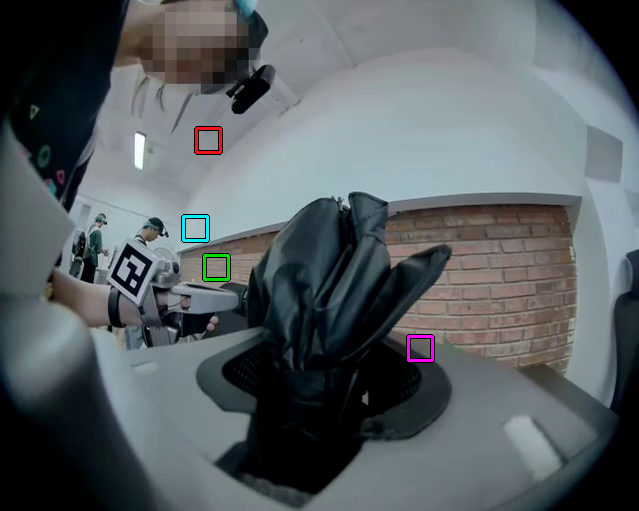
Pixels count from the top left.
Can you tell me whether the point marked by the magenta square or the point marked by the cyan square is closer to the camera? point marked by the magenta square
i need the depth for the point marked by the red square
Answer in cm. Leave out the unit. 174
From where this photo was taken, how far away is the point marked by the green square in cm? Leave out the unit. 151
